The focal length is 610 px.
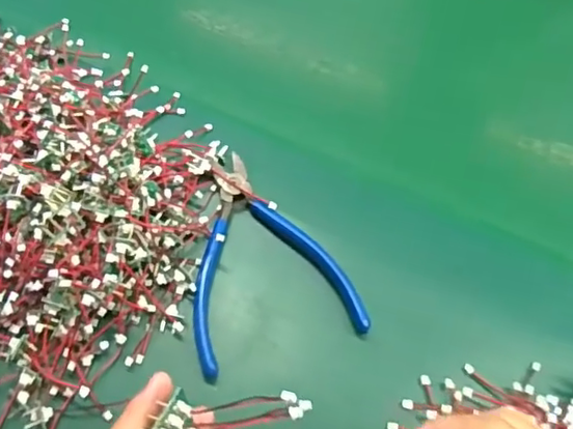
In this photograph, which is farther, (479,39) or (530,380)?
(479,39)

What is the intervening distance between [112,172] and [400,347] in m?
0.20

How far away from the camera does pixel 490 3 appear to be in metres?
0.92

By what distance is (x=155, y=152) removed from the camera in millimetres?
399

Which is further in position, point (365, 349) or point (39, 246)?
point (365, 349)

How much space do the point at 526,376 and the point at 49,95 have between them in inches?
13.40

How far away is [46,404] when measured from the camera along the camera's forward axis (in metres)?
0.34

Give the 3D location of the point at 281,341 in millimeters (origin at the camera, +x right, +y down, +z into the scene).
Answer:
(-4, 76, 382)

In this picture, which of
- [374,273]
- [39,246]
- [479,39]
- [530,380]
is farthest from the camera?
[479,39]

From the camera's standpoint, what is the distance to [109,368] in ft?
1.17

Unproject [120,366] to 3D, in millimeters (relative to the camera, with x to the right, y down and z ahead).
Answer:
(-98, 89, 358)

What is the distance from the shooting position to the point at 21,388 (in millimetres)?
341

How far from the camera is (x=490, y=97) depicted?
988 millimetres

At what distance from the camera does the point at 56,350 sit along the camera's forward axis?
34.7 cm

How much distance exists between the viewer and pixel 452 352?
0.39 metres

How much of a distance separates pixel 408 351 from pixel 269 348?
0.08 m

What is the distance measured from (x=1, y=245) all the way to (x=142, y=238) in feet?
0.27

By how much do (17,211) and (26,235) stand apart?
0.050 feet

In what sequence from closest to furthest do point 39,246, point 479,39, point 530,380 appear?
point 39,246 < point 530,380 < point 479,39

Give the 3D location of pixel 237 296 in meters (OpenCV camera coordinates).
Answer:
(-0.032, 0.051, 0.389)

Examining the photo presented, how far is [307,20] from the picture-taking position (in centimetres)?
102.7

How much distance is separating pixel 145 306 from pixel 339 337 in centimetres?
11.9
